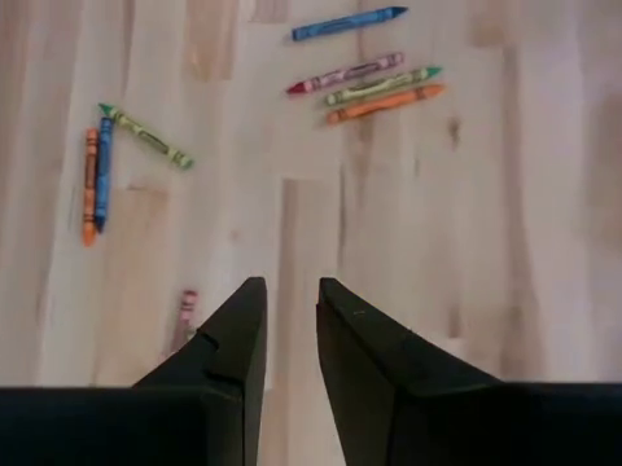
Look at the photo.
What's the forward offset of the red crayon at (187, 308) from the fingertips along the tool axis?
roughly 17.4 cm
the move, not forward, that aims the claw at the red crayon at (187, 308)?
left by 6.3 cm and down by 10.7 cm
